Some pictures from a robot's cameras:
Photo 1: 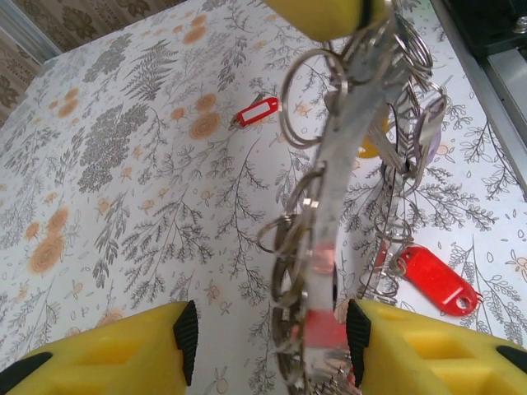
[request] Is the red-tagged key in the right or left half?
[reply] Right.
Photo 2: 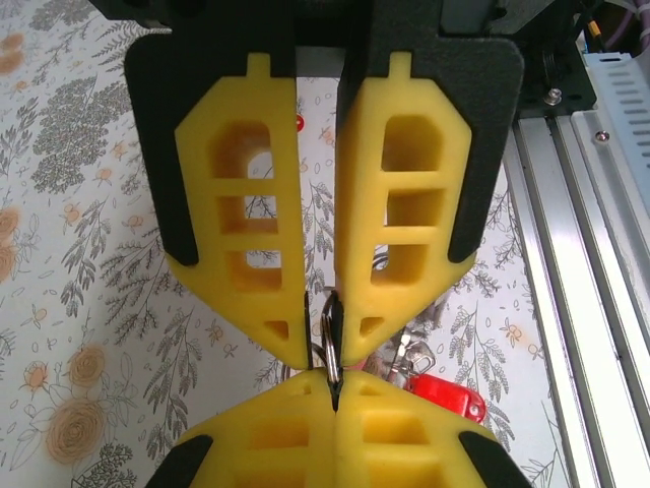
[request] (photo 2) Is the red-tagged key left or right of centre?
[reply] Right.
